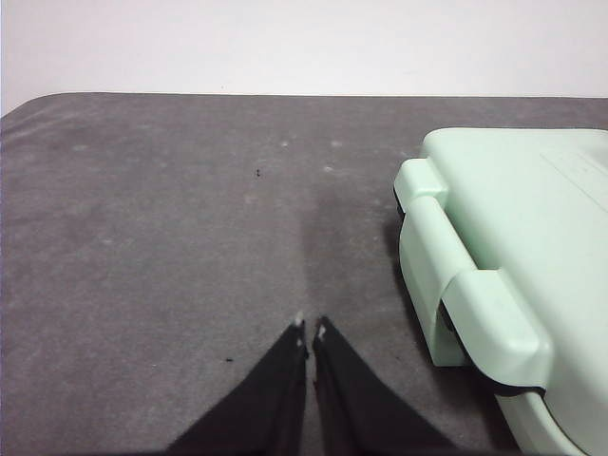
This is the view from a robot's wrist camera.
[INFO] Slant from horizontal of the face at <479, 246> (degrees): 75
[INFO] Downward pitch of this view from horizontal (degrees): 34
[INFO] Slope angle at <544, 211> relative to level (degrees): 2
